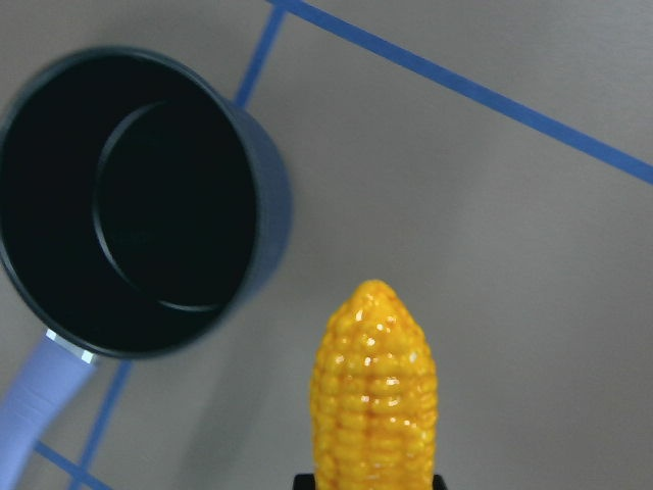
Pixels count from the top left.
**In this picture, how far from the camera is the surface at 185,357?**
Depth: 35.7 cm.

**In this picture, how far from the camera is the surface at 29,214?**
Depth: 30.9 cm.

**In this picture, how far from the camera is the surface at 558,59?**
Depth: 28.9 cm.

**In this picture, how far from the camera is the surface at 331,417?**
Depth: 14.7 cm.

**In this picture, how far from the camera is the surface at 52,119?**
Depth: 30.6 cm.

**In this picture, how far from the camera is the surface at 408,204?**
Depth: 31.5 cm.

